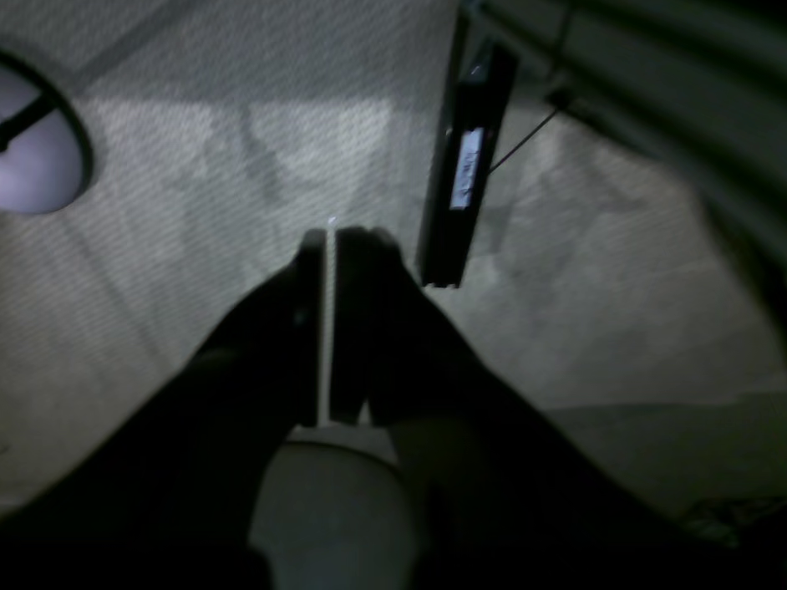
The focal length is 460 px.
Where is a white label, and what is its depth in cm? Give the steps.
Pixel: (472, 137)
Edge pixels: (459, 209), (473, 130)
Size in the image = √((473 - 459)² + (209 - 130)²) = 80 px
Actual size ≈ 10.5 cm
Distance = focal length × actual size / size in the image = 460 × 10.5 / 80 = 60.4 cm
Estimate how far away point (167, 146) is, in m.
0.626
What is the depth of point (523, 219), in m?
0.665
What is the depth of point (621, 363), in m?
0.833
